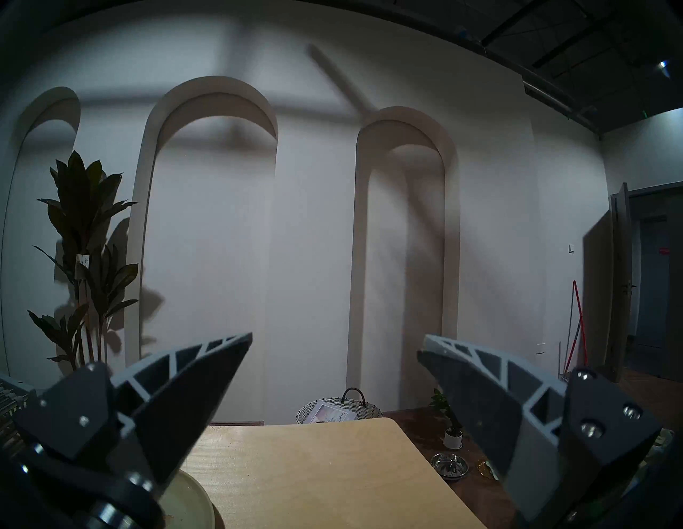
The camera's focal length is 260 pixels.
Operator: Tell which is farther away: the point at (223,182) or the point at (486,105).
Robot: The farther one is the point at (486,105).
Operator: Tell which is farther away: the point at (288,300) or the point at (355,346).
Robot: The farther one is the point at (355,346).
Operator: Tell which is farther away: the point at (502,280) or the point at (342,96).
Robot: The farther one is the point at (502,280).
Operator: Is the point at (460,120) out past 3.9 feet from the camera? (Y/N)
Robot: Y
